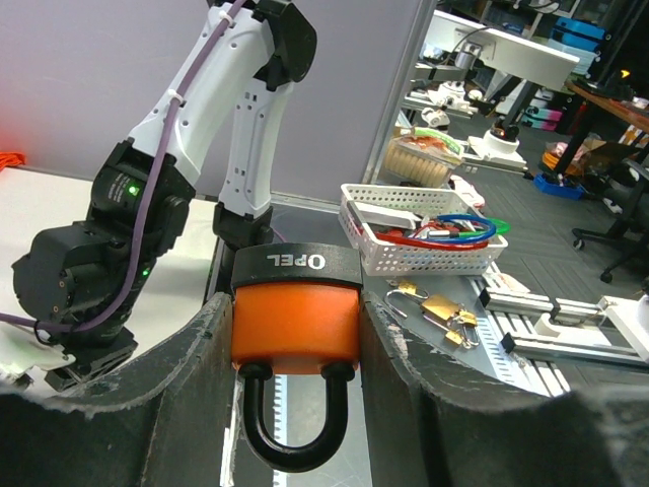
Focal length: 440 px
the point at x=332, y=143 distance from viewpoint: 94.4 cm.
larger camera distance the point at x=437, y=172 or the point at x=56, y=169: The point at x=437, y=172.
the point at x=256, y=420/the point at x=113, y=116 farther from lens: The point at x=113, y=116.
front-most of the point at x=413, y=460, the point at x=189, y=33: The point at x=413, y=460.
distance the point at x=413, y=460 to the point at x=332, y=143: 90.5 cm.
